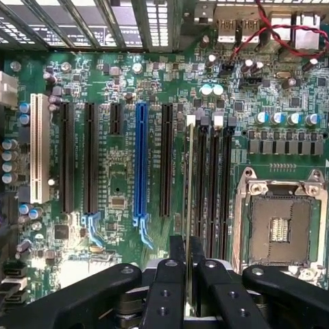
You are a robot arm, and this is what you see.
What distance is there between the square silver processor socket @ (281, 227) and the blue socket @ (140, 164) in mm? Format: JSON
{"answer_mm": 126}
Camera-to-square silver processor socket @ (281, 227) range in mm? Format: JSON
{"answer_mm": 221}
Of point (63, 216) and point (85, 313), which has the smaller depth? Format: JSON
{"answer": "point (85, 313)"}
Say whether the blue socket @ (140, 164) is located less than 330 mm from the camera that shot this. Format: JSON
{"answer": true}
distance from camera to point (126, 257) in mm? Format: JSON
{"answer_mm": 223}
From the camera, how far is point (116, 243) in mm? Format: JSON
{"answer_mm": 223}
